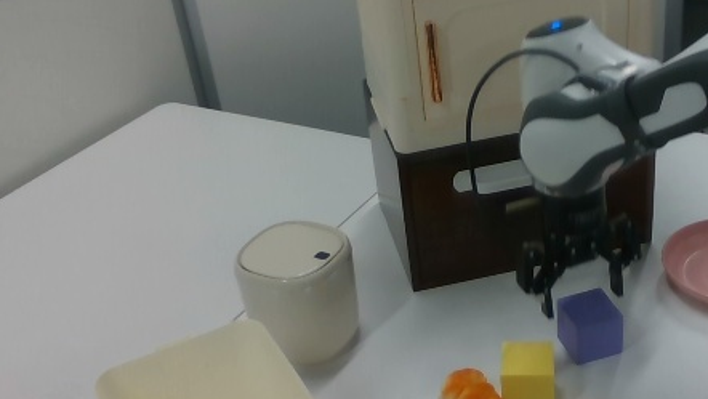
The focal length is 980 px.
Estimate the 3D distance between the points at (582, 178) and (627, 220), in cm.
23.7
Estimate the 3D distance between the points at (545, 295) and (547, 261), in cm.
3.9
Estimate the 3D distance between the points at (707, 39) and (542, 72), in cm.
23.2
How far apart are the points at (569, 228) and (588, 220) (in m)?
0.023
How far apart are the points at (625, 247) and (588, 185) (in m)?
0.272
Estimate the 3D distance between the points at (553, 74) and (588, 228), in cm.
18.7
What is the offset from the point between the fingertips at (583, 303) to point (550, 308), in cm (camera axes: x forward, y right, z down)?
-2.6, -4.3, 0.3
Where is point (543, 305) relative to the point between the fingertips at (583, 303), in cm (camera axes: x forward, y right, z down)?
-2.6, -5.1, 0.0
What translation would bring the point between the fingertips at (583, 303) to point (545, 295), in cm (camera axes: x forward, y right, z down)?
-3.1, -4.9, -1.2
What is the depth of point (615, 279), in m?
1.167
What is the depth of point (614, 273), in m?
1.166
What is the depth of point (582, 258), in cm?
113.2
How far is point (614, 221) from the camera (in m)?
1.134
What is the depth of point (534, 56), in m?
0.998
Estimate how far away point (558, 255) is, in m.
1.119
